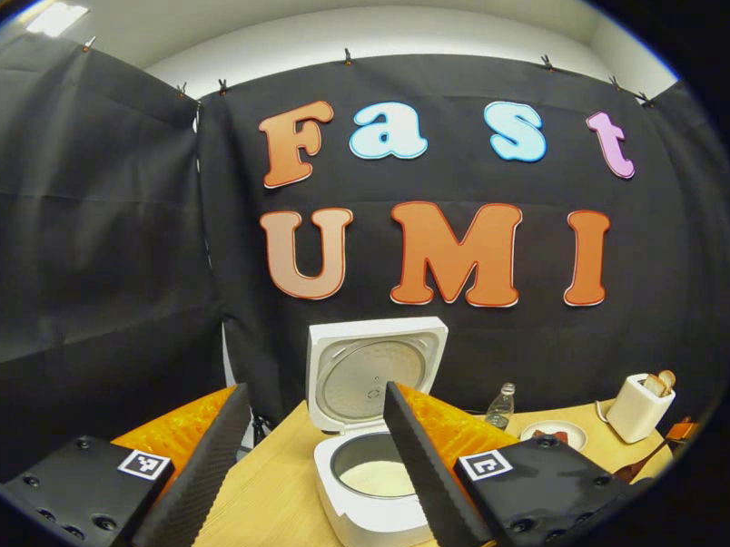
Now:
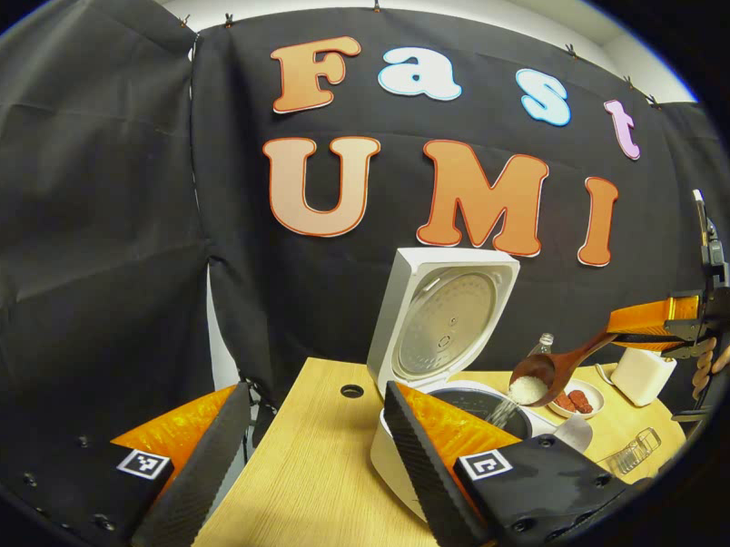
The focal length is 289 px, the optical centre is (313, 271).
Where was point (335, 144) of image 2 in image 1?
[315, 216]
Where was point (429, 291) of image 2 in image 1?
[335, 360]
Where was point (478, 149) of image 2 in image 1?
[444, 206]
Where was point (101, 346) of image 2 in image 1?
[128, 383]
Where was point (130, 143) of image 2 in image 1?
[146, 222]
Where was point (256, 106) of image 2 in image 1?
[252, 179]
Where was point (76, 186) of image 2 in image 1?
[104, 262]
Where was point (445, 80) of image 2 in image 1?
[411, 135]
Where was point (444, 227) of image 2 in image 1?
[415, 286]
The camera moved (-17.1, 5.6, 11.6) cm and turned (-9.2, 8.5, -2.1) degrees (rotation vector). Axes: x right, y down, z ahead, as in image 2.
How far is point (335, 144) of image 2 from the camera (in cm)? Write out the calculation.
In image 1: (315, 216)
Lens distortion: too large to triangulate
Depth by eye ≈ 73.1 cm
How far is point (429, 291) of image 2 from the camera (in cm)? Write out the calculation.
In image 1: (335, 360)
Lens distortion: too large to triangulate
Depth by eye ≈ 32.5 cm
